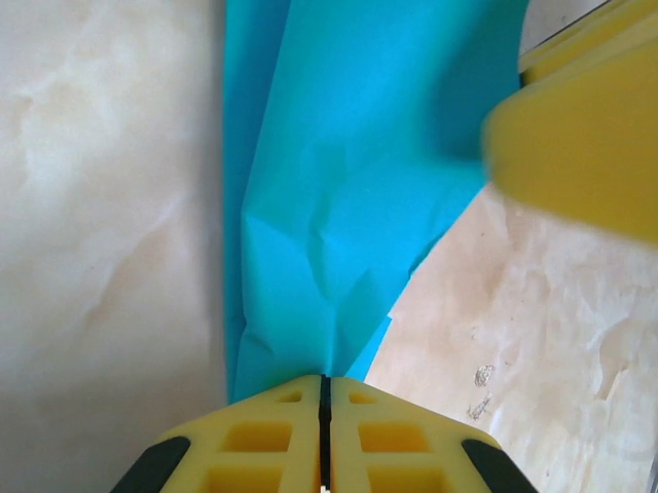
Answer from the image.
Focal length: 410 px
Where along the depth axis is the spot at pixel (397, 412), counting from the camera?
7.3 cm
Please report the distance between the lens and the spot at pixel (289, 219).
8.3 cm
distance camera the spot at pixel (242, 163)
8.4 cm
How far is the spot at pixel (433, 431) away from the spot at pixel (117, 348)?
5.8 cm
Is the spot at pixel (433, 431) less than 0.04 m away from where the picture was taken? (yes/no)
no
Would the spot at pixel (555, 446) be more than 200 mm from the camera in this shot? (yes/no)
no
